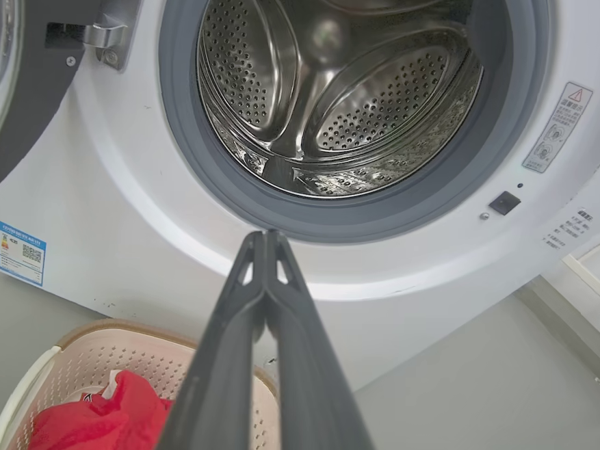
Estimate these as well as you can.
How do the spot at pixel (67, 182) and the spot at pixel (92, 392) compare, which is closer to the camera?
The spot at pixel (67, 182) is nearer.

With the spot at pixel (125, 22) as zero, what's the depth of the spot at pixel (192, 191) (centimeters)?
10.5 centimetres farther.

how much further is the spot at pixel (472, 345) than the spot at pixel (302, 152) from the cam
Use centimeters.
Approximately 29.8 centimetres.

